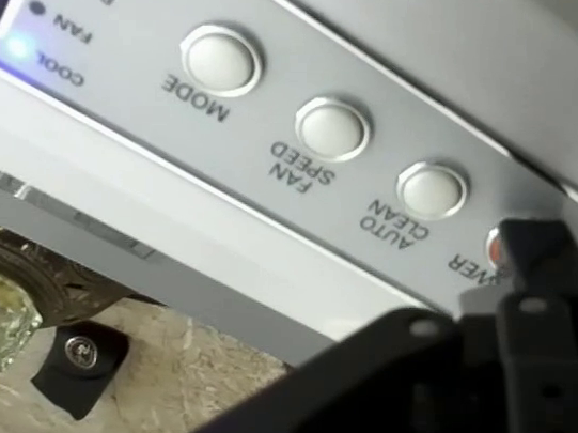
What's the grasp width for the mode button @ 221,60? Tell me briefly.
Roughly 0.016 meters.
What's the grasp width for the fan speed button @ 331,132? Tell me briefly.
Roughly 0.016 meters.
What's the grasp width for the round white auto clean button @ 432,190? Tell me briefly.
Roughly 0.016 meters.
Depth reading at the small blue light? Tell me briefly.
Approximately 0.157 meters.
